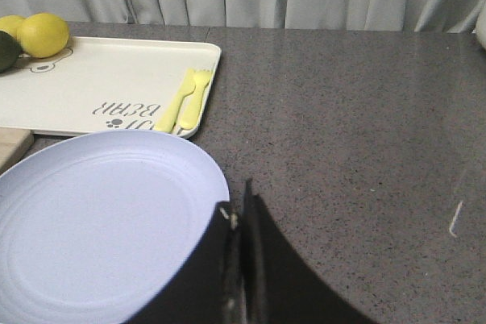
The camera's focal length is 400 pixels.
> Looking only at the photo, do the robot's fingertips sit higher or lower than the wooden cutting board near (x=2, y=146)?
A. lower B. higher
A.
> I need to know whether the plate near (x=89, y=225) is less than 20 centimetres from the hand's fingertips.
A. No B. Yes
A.
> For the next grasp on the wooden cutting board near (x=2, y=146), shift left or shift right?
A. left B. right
A.
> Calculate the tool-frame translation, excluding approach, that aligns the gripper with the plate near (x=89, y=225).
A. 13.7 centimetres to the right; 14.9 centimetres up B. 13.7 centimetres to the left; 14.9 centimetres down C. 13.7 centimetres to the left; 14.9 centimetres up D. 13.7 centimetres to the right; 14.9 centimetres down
B.
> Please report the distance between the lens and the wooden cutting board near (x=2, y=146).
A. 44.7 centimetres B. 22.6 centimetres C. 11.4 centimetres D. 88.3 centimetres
A.
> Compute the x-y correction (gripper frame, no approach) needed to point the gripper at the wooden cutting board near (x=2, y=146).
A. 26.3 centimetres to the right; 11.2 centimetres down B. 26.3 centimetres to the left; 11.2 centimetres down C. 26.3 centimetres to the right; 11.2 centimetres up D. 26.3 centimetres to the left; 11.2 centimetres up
B.
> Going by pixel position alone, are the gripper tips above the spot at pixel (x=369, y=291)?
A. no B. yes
B.
